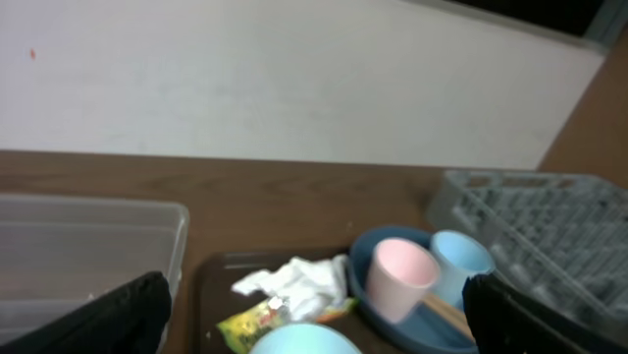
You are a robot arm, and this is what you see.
**what correction lines the end effector up with the brown tray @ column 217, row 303? horizontal and vertical**
11.6 cm to the left and 22.5 cm down

**How far away does the brown tray sit from the point where this was shot?**
37.4 cm

**Give the horizontal offset in the image from the fingertips to the white tissue.**
1.0 cm to the left

